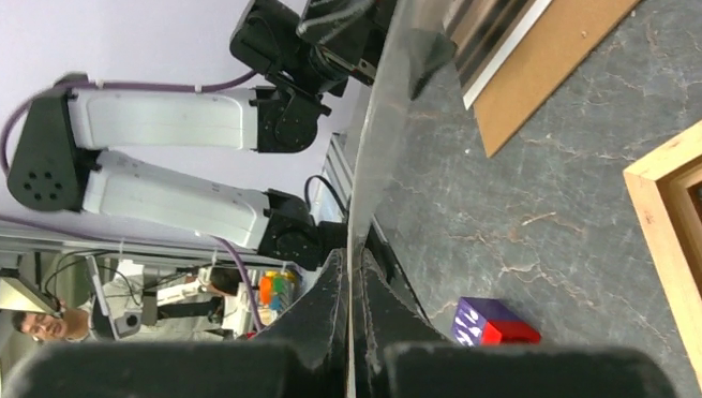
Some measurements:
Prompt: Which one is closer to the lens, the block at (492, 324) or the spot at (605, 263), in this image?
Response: the spot at (605, 263)

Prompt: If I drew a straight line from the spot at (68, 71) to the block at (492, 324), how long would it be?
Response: approximately 73.1 cm

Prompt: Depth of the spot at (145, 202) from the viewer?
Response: approximately 51.2 cm

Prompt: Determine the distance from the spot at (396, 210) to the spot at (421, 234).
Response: approximately 7.9 cm

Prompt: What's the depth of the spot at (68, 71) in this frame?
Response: approximately 72.2 cm

